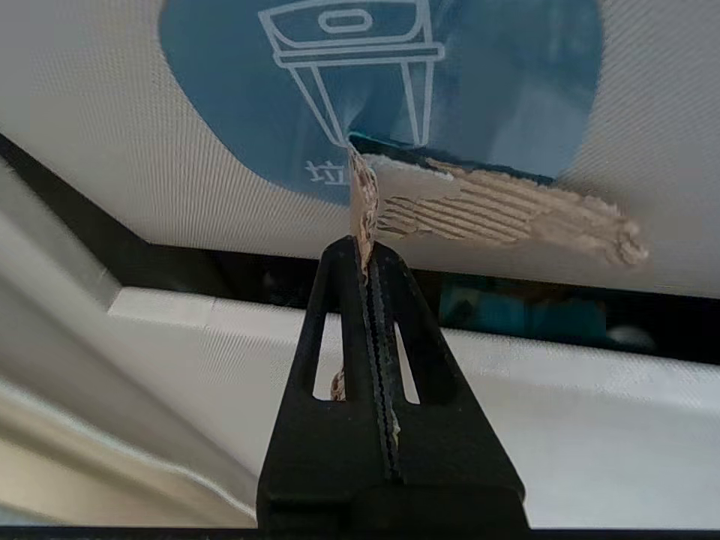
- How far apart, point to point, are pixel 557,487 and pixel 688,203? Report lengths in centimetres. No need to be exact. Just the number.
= 22
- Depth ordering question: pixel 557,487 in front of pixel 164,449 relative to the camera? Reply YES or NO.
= YES
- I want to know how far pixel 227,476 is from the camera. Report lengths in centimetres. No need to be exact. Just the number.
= 46
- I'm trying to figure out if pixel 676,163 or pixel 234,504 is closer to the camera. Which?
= pixel 676,163
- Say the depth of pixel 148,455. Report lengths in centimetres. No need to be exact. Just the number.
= 35
